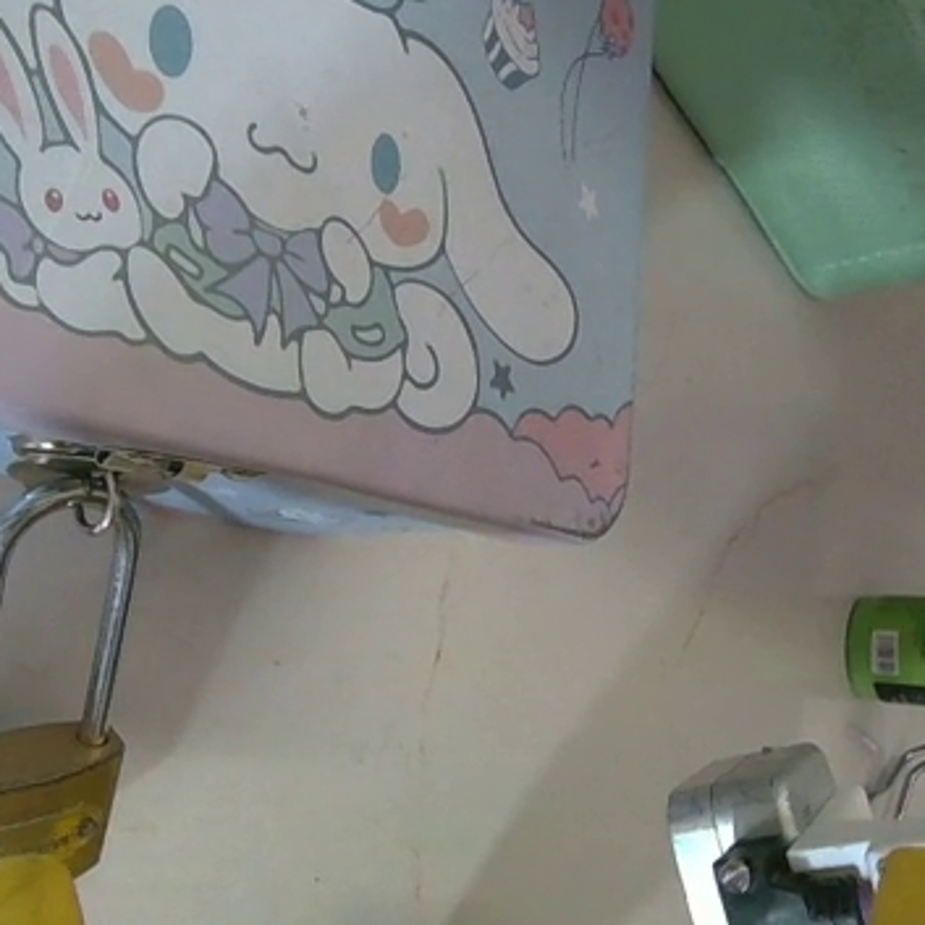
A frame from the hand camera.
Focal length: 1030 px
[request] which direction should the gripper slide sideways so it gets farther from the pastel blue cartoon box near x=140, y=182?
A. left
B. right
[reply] B.
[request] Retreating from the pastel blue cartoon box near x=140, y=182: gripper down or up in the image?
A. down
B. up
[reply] A.
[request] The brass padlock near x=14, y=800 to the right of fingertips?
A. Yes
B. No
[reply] B.
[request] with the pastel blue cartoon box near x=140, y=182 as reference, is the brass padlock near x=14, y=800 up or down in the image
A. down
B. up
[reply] A.
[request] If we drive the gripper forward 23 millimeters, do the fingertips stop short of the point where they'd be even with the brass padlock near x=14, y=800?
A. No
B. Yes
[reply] B.
